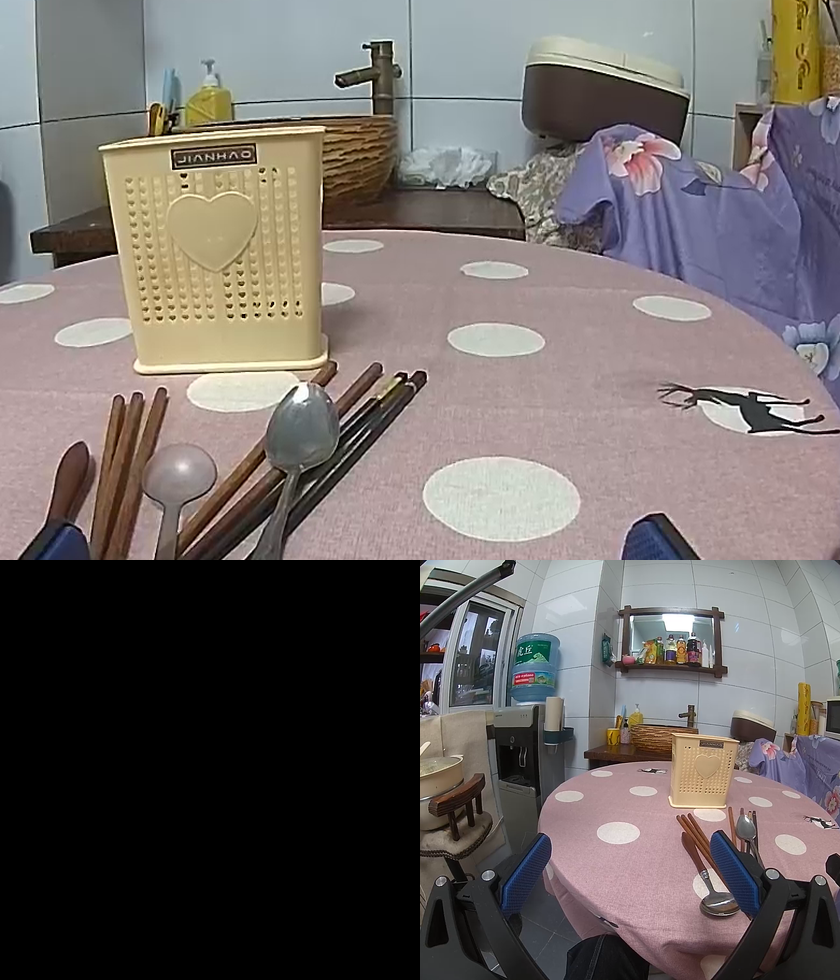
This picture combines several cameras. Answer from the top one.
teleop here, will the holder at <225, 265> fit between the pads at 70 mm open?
no
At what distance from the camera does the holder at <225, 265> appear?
410 mm
